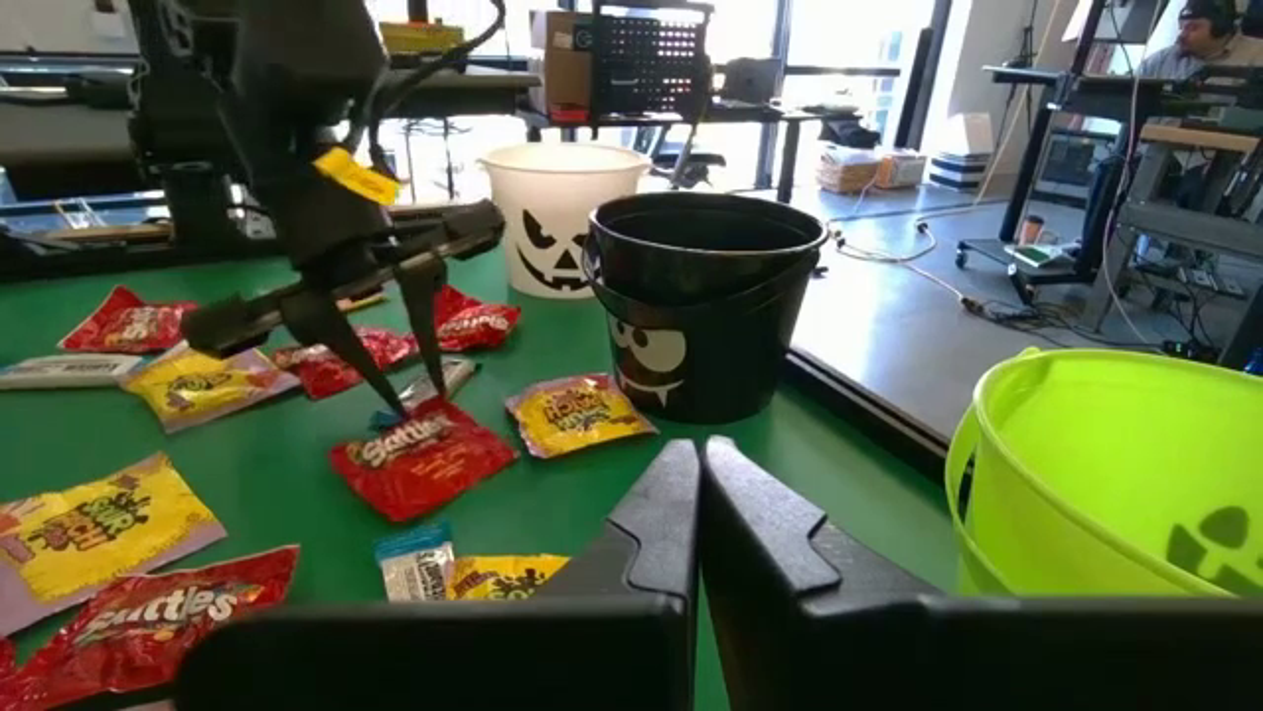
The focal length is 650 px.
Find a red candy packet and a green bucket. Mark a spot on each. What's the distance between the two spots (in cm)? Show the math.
Red candy packet: at (409, 471), depth: about 33.7 cm
Green bucket: at (1108, 502), depth: about 26.3 cm
Gap in the image plane: about 31.4 cm
Depth gap = 33.7 - 26.3 = 7.4 cm
Total distance = sqrt(gap in the image plane^2 + depth gap^2) = sqrt(31.4^2 + 7.4^2) = 32.3 cm
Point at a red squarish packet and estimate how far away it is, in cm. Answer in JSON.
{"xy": [115, 652], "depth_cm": 22.4}
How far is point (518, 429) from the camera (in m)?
0.380
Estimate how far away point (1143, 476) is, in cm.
25.8
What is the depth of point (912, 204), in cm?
472.6
